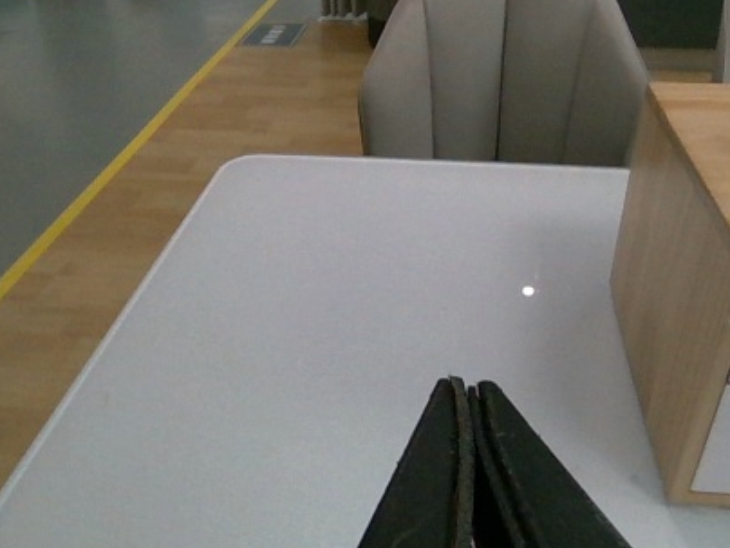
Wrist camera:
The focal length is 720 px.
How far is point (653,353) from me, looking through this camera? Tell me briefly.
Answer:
Looks like 20.8 in.
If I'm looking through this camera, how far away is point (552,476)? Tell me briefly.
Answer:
3.1 in.
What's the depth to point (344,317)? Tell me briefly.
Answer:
Roughly 26.8 in from the viewpoint.
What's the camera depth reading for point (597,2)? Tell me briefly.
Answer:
38.2 in from the camera.
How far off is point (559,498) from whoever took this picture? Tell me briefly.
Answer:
2.9 in.
